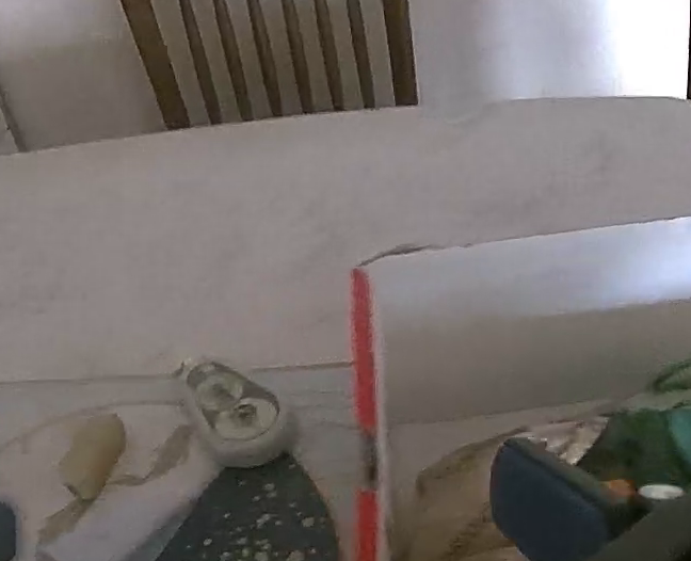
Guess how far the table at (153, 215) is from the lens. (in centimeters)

60.9

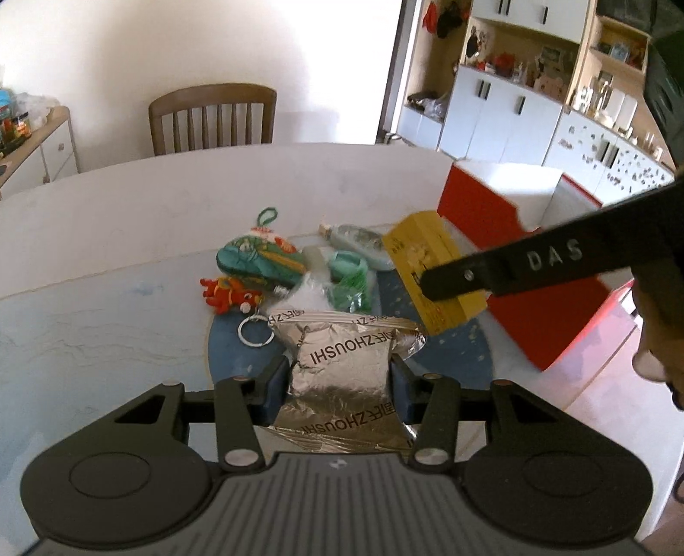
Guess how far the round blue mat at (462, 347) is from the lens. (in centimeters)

27.3

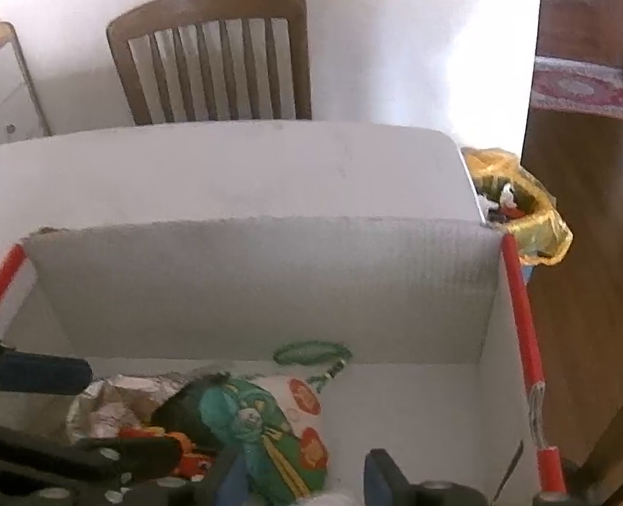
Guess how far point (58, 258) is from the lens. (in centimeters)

29.6

